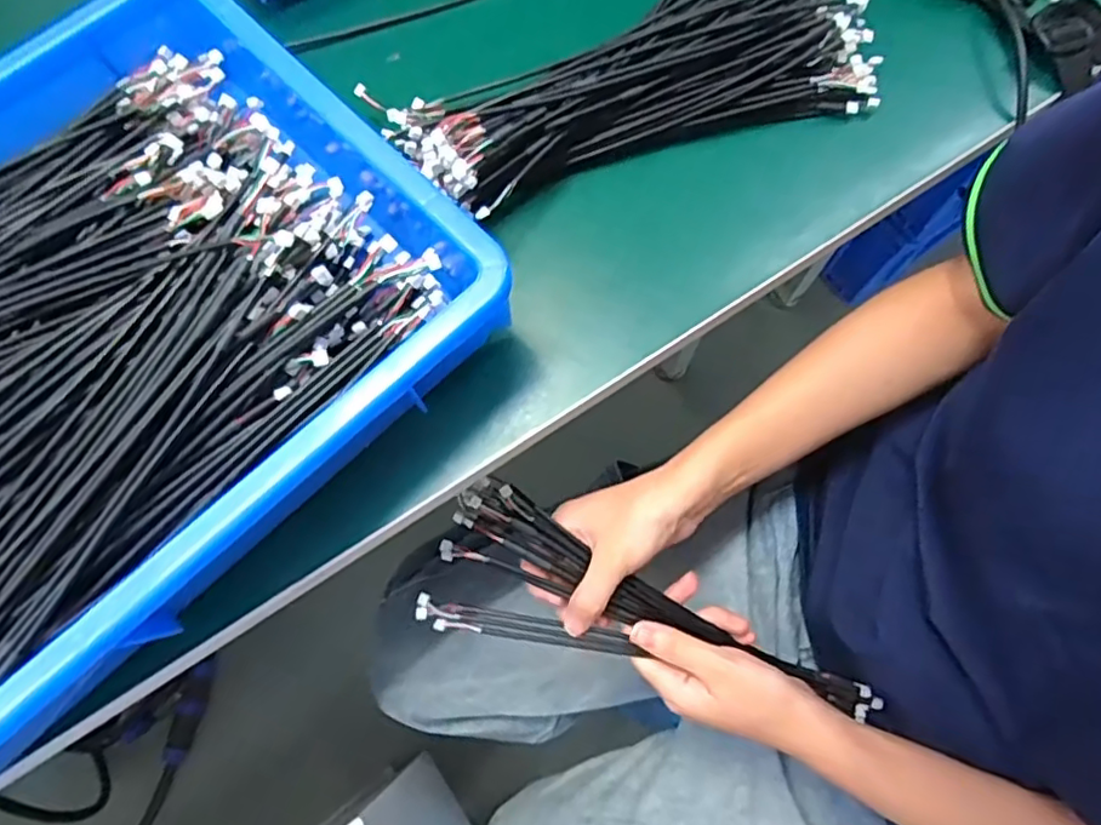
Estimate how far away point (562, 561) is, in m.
0.39
